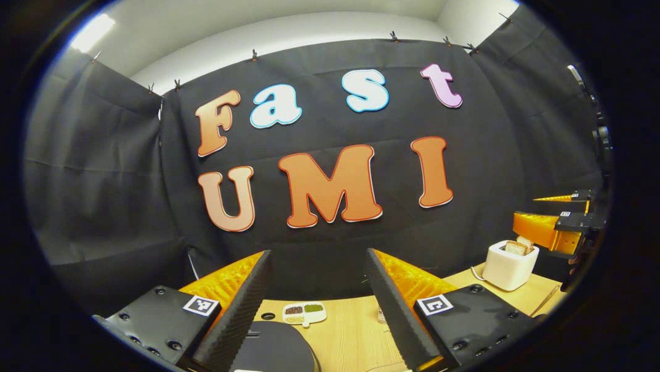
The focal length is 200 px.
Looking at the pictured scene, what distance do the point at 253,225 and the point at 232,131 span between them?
0.496m

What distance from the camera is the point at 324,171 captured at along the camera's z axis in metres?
0.731

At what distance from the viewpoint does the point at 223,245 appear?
2.794 ft

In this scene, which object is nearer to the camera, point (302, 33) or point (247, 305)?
point (247, 305)

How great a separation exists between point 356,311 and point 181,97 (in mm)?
1564

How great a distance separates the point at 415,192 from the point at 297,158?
1.556ft

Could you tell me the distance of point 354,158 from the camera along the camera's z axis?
71.2 centimetres

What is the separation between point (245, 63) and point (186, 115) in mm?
480

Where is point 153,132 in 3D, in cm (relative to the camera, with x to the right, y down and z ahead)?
(-102.6, -33.7, 76.4)

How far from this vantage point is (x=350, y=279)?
72.6 centimetres

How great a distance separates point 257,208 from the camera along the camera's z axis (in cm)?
78.2

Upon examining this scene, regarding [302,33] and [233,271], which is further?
[302,33]

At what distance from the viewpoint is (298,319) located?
56.8cm

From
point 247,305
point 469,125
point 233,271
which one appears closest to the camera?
point 247,305

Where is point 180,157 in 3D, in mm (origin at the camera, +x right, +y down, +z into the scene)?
(-819, -164, 849)

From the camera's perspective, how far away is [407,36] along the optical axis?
78.9 cm

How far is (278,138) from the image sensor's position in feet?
2.510

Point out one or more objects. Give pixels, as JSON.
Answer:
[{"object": "dark round rice cooker", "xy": [273, 356]}]
